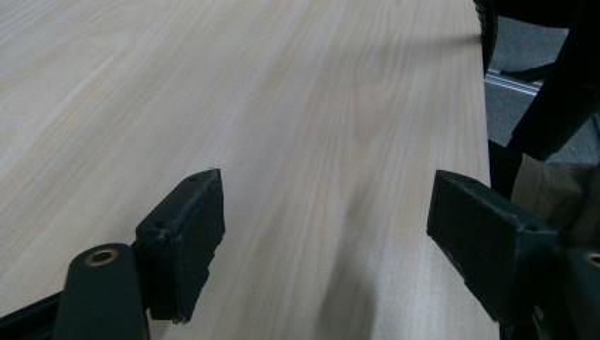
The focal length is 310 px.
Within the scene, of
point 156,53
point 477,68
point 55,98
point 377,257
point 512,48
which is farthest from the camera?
point 512,48

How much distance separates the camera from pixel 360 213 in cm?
14.5

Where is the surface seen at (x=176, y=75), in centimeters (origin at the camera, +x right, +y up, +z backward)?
(-7.4, 5.6, -18.2)

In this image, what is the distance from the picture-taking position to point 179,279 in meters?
0.069

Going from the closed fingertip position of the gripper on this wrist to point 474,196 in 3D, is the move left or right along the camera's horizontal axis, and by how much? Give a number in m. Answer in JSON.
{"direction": "right", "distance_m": 0.036}

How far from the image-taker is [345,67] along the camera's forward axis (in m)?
0.200

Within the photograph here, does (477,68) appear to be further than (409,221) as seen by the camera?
Yes

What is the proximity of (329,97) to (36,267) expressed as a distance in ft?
0.523

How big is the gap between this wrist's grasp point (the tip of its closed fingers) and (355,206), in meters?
0.039

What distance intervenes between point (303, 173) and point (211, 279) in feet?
0.211

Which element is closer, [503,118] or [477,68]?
[477,68]

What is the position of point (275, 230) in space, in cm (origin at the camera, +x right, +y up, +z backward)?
(-1.1, -2.7, -13.7)

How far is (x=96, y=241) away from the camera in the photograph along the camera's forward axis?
127 millimetres

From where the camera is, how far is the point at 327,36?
0.216 m

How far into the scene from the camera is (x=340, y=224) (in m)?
0.141

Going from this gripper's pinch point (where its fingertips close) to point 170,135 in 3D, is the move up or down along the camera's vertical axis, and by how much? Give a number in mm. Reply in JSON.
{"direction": "up", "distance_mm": 26}

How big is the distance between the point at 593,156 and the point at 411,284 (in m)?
1.353

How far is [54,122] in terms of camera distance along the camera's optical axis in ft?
0.513

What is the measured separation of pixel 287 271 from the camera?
0.128 m

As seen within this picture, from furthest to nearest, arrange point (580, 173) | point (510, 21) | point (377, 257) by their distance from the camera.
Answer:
point (510, 21) > point (580, 173) > point (377, 257)

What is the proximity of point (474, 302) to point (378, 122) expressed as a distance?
0.329 ft

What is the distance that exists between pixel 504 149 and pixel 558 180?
2.09 inches

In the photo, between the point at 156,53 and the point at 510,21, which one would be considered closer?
the point at 156,53

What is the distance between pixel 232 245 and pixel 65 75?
0.143 metres

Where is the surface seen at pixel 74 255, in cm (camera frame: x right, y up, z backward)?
(-9.1, -3.4, -12.3)

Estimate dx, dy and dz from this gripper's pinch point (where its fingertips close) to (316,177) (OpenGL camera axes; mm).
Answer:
(-2, 4, -40)

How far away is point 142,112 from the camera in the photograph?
165mm
